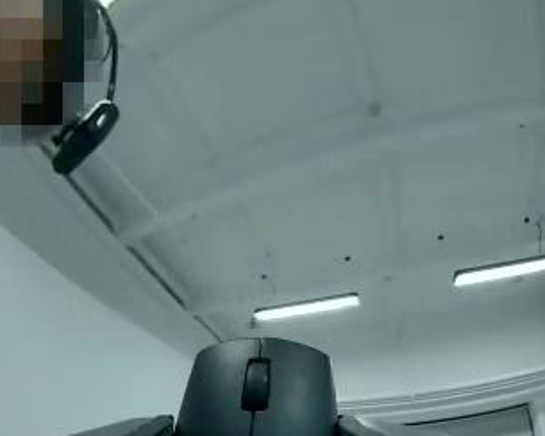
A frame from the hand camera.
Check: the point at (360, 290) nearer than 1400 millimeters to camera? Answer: No.
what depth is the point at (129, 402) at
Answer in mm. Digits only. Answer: 2057
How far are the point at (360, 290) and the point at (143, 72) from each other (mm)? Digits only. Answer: 3373
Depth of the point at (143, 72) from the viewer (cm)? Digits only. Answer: 204.9
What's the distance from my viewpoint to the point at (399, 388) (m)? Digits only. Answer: 2.914
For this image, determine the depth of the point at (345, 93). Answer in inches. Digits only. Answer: 82.9
